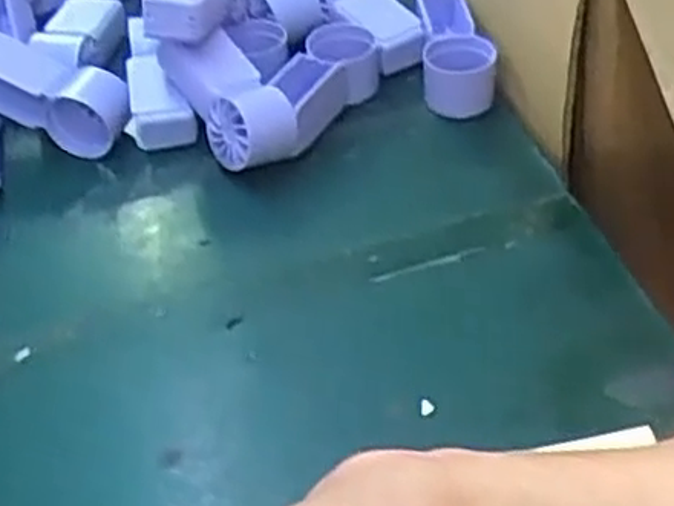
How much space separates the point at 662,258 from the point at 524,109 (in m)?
0.13

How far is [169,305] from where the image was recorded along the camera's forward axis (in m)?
0.48

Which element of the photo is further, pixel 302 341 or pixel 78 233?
pixel 78 233

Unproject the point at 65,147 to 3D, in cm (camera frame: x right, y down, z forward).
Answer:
(-15.2, -5.9, 57.2)

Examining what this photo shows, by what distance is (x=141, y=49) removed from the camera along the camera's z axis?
0.58 m

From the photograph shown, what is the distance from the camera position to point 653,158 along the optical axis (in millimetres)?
559

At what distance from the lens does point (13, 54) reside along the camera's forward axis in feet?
1.84

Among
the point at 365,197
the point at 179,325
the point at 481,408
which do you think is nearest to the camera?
the point at 481,408

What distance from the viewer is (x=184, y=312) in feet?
1.56

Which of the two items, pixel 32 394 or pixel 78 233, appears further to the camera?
pixel 78 233

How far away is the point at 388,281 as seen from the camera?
0.47m

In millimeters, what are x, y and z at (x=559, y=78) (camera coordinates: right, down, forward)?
(116, -90, 519)

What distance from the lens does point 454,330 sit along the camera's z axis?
449 millimetres

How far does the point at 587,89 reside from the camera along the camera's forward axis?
0.52 m

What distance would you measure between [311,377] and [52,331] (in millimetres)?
122

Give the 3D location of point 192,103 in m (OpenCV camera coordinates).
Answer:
(-0.078, -0.081, 0.549)

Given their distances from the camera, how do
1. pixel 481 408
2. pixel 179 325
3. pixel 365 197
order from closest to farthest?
pixel 481 408 < pixel 179 325 < pixel 365 197

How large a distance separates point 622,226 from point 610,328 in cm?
16.0

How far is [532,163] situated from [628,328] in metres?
0.12

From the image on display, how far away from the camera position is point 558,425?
16.13 inches

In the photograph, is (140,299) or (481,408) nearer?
(481,408)

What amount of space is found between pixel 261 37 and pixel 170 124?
86 mm

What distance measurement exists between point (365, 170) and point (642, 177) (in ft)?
0.52
